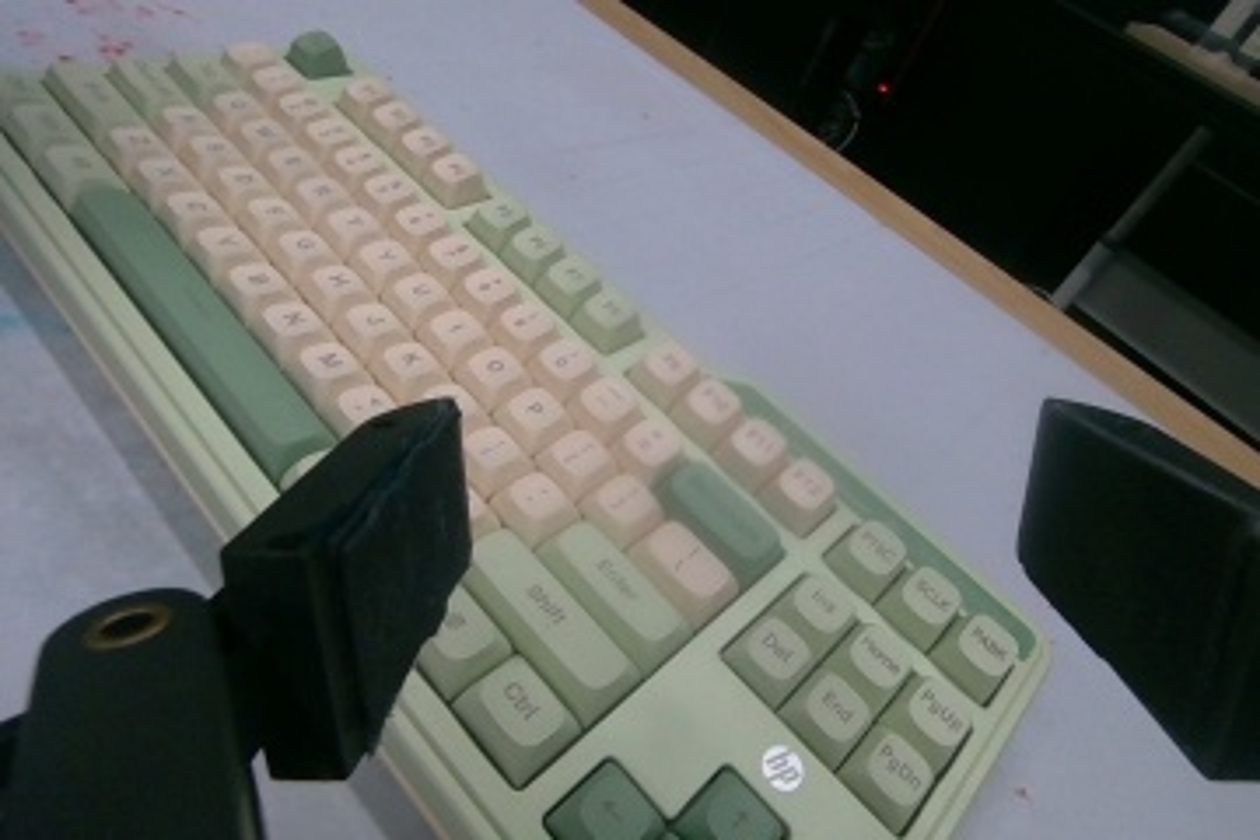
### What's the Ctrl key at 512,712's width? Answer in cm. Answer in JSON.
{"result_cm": 1.7}

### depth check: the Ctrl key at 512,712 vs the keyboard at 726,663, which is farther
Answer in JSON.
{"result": "keyboard"}

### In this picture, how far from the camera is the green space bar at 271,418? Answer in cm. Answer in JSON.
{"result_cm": 18.9}

